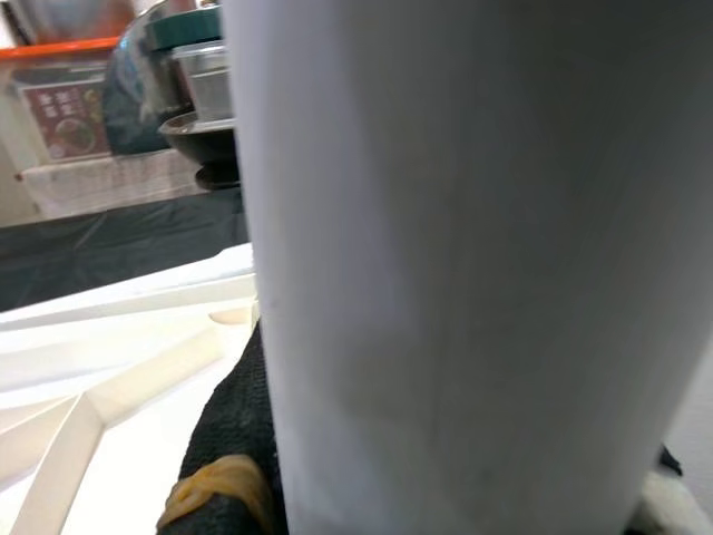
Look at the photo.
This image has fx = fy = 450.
Input: How far does the point at <509, 305> lie from the point of view of this shot?
(1) 20.0 centimeters (2) 9.8 centimeters (3) 4.8 centimeters (4) 41.0 centimeters
Output: 3
Input: Which object lies further away from the lens, the point at <437, 96> or the point at <199, 227>?
(1) the point at <437, 96> (2) the point at <199, 227>
Output: 2
Input: Determine whether the point at <82, 94> or the point at <344, 451> is closer to the camera.
(1) the point at <82, 94> (2) the point at <344, 451>
Output: 2
